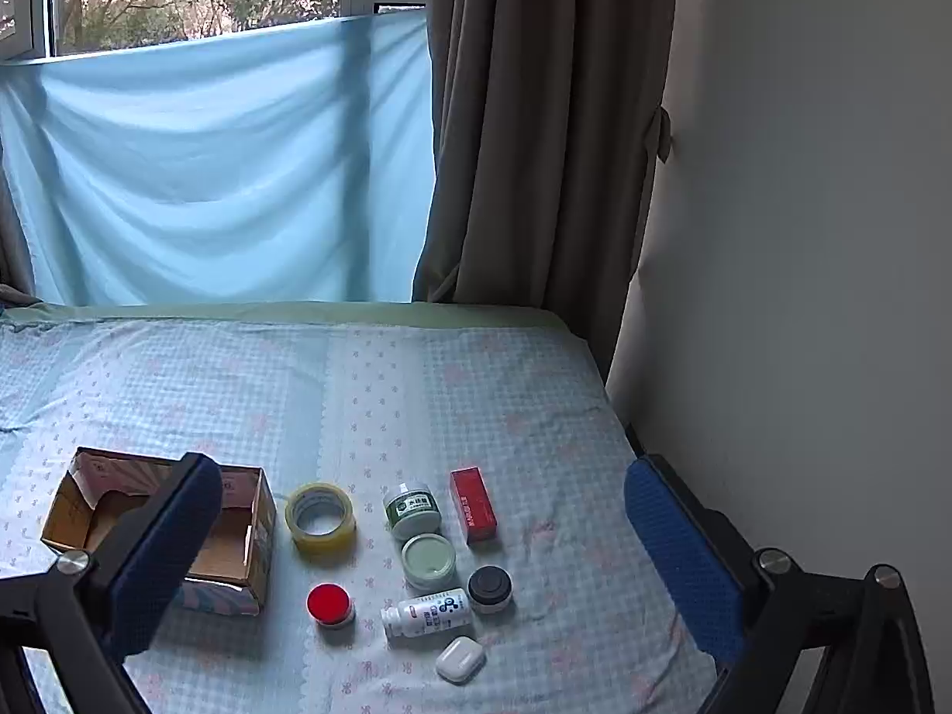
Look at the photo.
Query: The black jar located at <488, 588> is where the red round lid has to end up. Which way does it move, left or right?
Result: Right
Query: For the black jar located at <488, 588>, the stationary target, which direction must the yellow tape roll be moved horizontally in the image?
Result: Right
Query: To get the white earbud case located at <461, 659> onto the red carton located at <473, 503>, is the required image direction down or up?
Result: Up
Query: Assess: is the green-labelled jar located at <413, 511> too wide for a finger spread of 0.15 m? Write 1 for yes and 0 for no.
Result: 0
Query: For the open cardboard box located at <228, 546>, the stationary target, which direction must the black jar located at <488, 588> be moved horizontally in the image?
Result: Left
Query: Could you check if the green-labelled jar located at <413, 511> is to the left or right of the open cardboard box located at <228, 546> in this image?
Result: Right
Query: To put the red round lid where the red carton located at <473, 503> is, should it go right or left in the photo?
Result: Right
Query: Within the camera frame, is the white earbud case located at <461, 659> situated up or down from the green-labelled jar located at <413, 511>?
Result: Down
